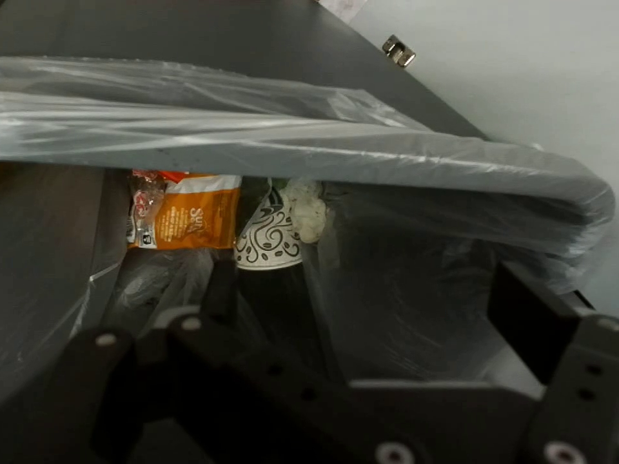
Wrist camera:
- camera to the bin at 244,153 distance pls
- about 178 mm
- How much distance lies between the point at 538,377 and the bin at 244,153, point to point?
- about 120 mm
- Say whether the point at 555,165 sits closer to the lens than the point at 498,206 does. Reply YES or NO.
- YES
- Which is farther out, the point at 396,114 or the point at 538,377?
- the point at 396,114
